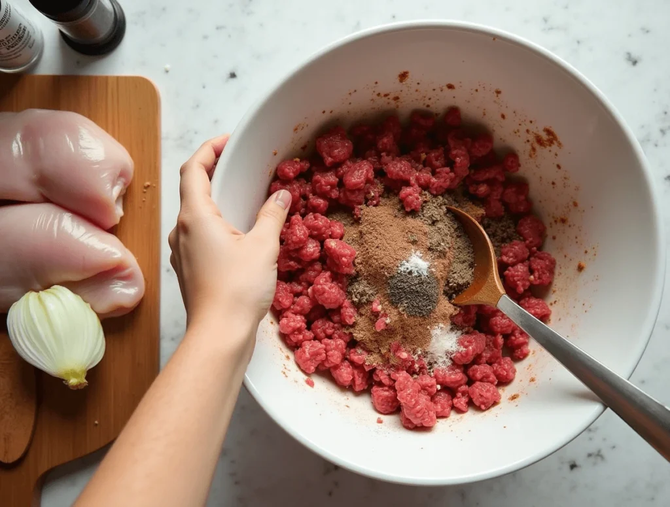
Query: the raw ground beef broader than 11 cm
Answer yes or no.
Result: yes
